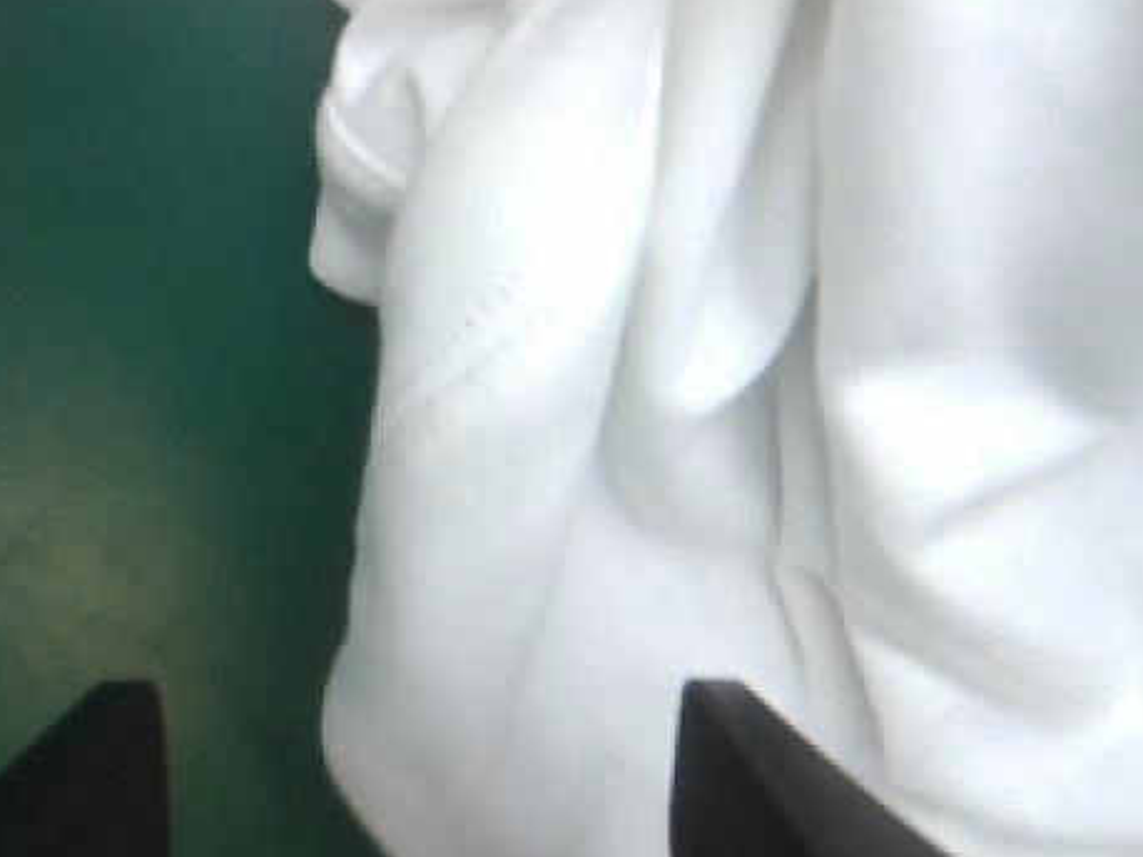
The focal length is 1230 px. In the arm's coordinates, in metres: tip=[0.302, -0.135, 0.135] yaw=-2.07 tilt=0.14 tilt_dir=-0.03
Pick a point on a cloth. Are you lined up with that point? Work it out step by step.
Cloth: pixel (783, 237)
Spot straight below the gripper: (440, 681)
Gap right in the picture ≈ 0.039 m
Gap up in the picture ≈ 0.047 m
Picture right, in the arm's axes = (cos(yaw), sin(yaw)) = (cos(-2.07), sin(-2.07)) = (-0.479, -0.878)
Picture up, in the arm's axes = (-sin(yaw), cos(yaw)) = (0.878, -0.479)
Move = gap right * picture right + gap up * picture up = 0.039 * (-0.479, -0.878) + 0.047 * (0.878, -0.479) = (0.023, -0.057) m
New position = tip + move = (0.302, -0.135) + (0.023, -0.057) = (0.325, -0.192) m
Length of the move = sqrt(0.023^2 + (-0.057)^2) = 0.061 m
Lined up (within 0.02 m)? 0.061 >= 0.02, so no
